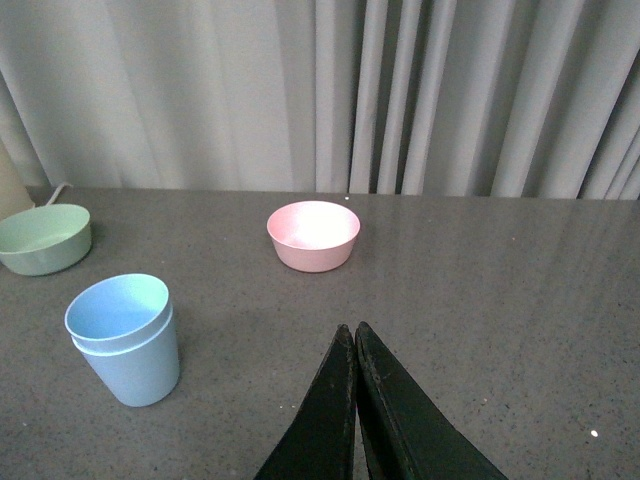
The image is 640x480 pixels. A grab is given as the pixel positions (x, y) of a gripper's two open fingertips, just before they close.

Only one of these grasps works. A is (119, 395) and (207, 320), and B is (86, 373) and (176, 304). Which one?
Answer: B

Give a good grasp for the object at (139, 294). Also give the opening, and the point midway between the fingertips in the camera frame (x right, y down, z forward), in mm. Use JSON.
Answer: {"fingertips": [[68, 353], [181, 310]], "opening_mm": 90, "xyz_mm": [-160, 71, 330]}

